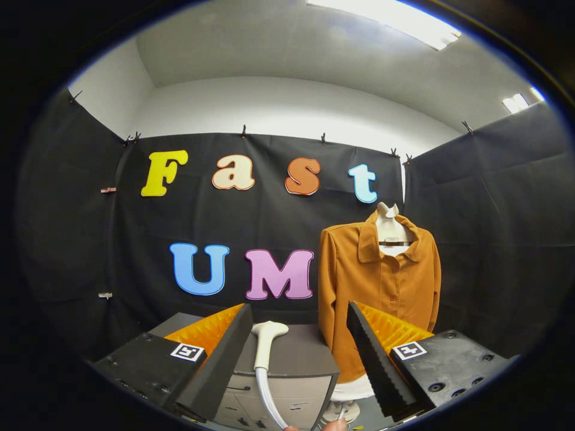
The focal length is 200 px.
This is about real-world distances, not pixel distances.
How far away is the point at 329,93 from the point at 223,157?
115.6 centimetres

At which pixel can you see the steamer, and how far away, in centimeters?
(267, 344), 41.3 centimeters

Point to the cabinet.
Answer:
(297,359)

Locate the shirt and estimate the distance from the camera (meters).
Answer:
(378, 287), 0.450 meters

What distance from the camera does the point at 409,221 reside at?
51.4 cm

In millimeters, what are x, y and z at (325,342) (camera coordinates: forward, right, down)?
(450, 105, 423)

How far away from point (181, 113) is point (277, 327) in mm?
1575

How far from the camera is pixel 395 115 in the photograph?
1464 millimetres

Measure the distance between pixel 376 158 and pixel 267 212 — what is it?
0.886m

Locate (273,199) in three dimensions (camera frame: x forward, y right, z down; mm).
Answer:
(1045, -76, -101)

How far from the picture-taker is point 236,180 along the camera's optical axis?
102.0 centimetres

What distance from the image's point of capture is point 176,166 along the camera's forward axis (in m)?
0.956

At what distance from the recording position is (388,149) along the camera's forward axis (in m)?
1.305

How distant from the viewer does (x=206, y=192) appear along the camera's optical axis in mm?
973

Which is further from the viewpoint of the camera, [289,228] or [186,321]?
[289,228]

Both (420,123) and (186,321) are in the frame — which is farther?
(420,123)

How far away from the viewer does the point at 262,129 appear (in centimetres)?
114.2

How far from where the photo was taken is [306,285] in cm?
98.1

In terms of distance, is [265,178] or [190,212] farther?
[265,178]

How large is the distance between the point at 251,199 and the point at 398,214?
0.723m
